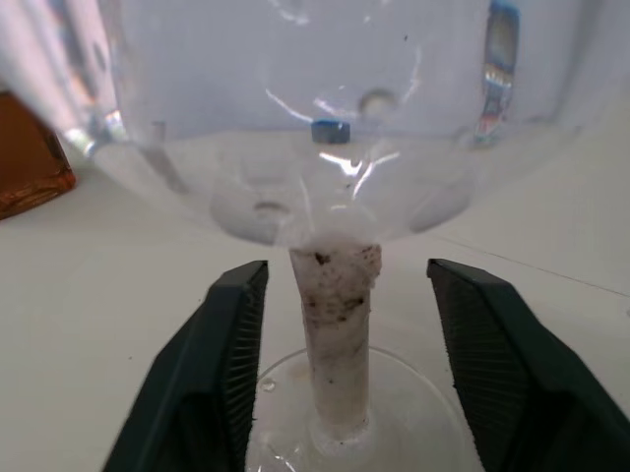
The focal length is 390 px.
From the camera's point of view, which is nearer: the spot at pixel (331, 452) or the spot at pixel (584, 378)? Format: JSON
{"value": "spot at pixel (584, 378)"}
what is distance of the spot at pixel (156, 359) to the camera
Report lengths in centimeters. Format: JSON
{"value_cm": 6.6}
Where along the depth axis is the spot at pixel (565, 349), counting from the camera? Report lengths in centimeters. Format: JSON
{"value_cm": 6.3}
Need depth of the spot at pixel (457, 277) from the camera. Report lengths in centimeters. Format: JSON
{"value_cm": 8.2}
